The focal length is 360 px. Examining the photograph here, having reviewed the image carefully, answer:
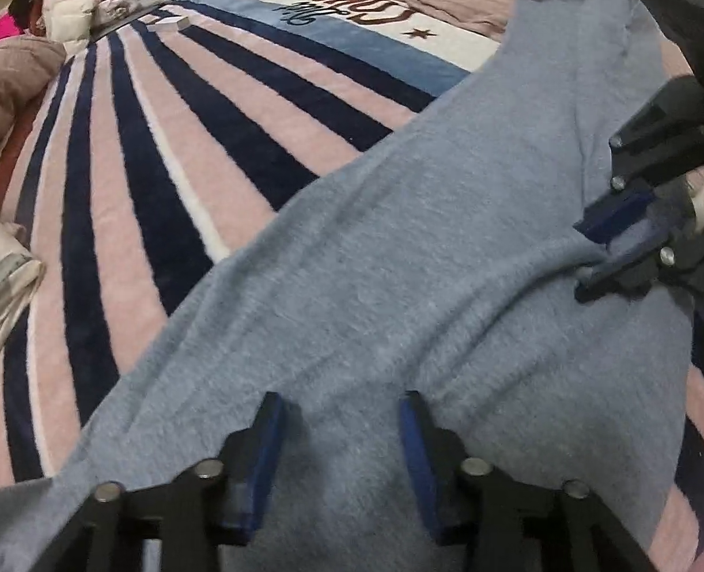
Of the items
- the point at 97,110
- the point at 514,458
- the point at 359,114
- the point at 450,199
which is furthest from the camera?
the point at 97,110

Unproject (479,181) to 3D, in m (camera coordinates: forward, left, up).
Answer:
(0.178, -0.069, 0.057)

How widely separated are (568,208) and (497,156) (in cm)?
5.3

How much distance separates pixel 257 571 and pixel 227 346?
0.091 meters

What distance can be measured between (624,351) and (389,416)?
0.111 meters

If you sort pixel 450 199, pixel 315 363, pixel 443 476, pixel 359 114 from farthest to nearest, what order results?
pixel 359 114 → pixel 450 199 → pixel 315 363 → pixel 443 476

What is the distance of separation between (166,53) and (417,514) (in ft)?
1.988

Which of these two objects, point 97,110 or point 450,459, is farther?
point 97,110

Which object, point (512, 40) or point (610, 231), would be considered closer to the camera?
point (610, 231)

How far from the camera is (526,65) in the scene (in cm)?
23.8

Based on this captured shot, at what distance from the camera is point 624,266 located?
0.397 ft

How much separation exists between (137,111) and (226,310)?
0.306m

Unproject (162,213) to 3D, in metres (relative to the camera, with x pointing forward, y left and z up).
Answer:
(0.194, 0.117, 0.047)

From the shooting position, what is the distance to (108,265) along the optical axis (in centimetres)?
17.6

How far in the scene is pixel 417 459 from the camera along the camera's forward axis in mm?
88

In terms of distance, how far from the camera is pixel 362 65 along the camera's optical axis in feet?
0.933

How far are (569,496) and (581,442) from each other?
0.060m

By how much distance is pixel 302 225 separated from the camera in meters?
0.163

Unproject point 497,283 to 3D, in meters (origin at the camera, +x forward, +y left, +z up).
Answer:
(0.140, -0.061, 0.002)

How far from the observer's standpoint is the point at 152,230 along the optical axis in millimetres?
187

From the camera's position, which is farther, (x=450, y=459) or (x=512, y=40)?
(x=512, y=40)

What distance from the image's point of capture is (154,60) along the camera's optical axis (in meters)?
0.392

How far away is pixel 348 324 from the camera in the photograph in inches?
5.56
